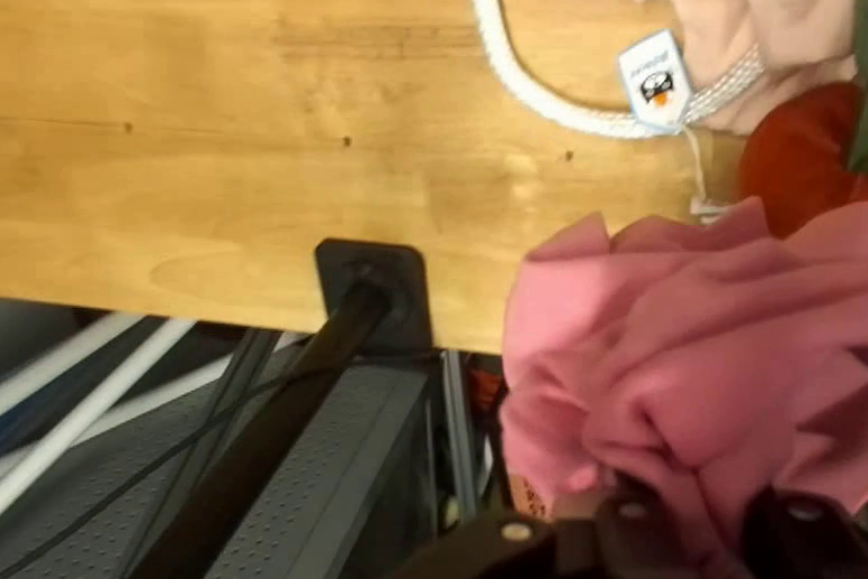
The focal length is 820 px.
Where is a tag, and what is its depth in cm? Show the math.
Position in the image: (651, 64)
Edges: (641, 40), (673, 132)
Span in the image = sqrt((673 - 641)**2 + (132 - 40)**2) = 97 px
Actual span ~ 5.0 cm
Distance = focal length * actual span / span in the image = 820 * 5.0 / 97 = 42.3 cm
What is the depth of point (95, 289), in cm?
63.9
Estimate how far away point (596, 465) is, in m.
0.15
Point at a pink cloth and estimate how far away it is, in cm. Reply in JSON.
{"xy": [736, 361], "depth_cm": 13.8}
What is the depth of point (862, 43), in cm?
36.9
